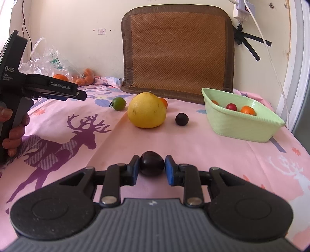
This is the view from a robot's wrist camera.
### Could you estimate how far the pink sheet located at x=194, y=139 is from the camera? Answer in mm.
222 millimetres

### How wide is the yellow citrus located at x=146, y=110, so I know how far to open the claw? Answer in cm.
6.3 centimetres

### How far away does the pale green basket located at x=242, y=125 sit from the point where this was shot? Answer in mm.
211 millimetres

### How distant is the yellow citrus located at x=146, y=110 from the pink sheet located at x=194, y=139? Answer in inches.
3.4 inches

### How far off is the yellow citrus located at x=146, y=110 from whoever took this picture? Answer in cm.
21.6 centimetres

